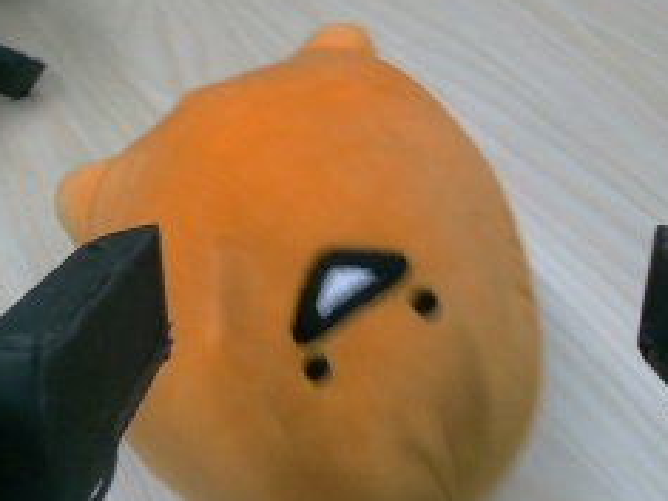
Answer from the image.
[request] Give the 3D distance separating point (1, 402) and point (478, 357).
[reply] About 4 in.
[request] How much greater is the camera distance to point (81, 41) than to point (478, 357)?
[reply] About 7 in.
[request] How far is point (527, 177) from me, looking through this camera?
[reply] About 10 in.
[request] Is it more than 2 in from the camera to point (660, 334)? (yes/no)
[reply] Yes.
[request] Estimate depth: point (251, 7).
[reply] About 13 in.
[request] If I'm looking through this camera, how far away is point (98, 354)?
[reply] About 3 in.
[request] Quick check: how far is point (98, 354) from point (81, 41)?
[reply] About 11 in.
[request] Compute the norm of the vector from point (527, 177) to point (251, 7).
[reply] About 7 in.
